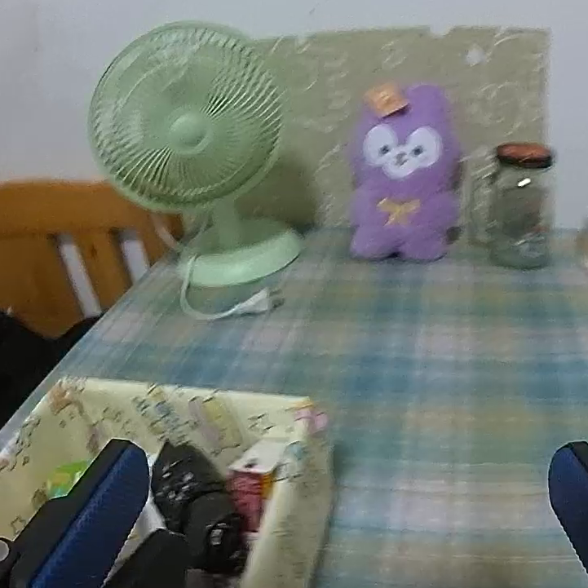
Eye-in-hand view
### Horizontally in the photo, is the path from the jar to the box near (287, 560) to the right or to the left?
Left

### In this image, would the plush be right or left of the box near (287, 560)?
Right

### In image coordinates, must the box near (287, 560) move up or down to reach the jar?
Up

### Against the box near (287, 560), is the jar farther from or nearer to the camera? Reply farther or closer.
Farther

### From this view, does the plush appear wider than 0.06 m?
Yes

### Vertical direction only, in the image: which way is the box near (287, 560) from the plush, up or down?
Down

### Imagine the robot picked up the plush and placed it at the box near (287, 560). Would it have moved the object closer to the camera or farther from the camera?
Closer

